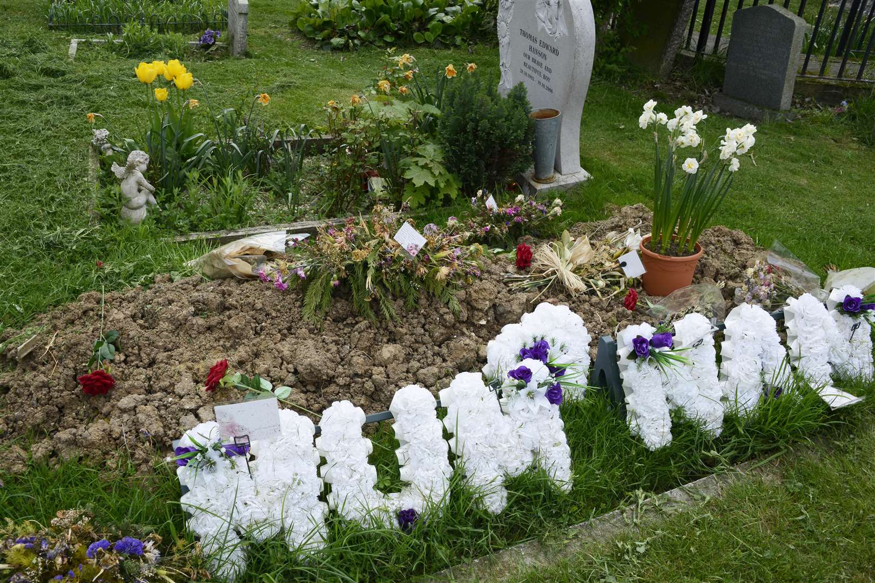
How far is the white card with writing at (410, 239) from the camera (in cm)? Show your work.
Endpoints: (398, 229), (421, 249)
Real size: about 15.1 cm
Size in the image = sqrt((421 - 398)^2 + (249 - 229)^2) = 30 px
Focal length: about 700 px
Depth = focal length * real size / size in the image = 700 * 15.1 / 30 = 352.3 cm
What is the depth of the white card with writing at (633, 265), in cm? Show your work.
Endpoints: (625, 253), (637, 277)
Real size: about 15.1 cm
Size in the image = sqrt((637 - 625)^2 + (277 - 253)^2) = 27 px
Depth = focal length * real size / size in the image = 700 * 15.1 / 27 = 391.5 cm
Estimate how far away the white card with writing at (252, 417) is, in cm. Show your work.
Endpoints: (218, 427), (279, 417)
Real size: about 20.9 cm
Size in the image = sqrt((279 - 218)^2 + (427 - 417)^2) = 62 px
Depth = focal length * real size / size in the image = 700 * 20.9 / 62 = 236.0 cm
